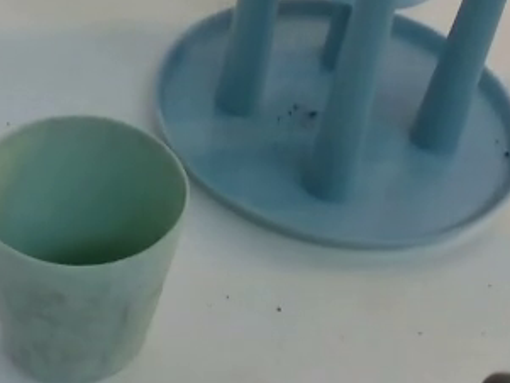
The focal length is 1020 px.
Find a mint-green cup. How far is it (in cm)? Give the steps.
Location: (78, 197)
Endpoints: (79, 117), (79, 382)
Apparent size = 382 - 117 = 265 px
Physical size ≈ 10.5 cm
Depth = focal length · physical size / apparent size = 1020 · 10.5 / 265 = 40.4 cm
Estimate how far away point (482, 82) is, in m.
0.568
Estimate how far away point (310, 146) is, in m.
0.523
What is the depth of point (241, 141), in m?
0.522
